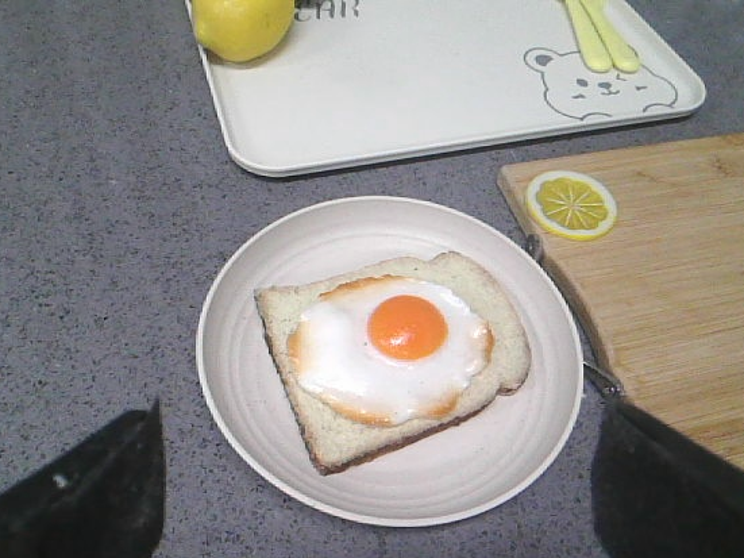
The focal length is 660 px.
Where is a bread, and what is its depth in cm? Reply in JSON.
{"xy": [340, 442], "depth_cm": 31.3}
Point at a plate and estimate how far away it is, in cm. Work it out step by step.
Location: (458, 473)
Endpoints: (197, 361), (581, 361)
Size in pixels = 581 − 197 = 384 px
True size ≈ 19.5 cm
Distance = focal length × true size ÷ size in pixels = 660 × 19.5 ÷ 384 = 33.5 cm
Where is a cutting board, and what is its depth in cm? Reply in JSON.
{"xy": [689, 297], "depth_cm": 39.4}
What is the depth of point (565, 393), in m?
0.340
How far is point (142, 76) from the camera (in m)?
0.488
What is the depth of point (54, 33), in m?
0.509
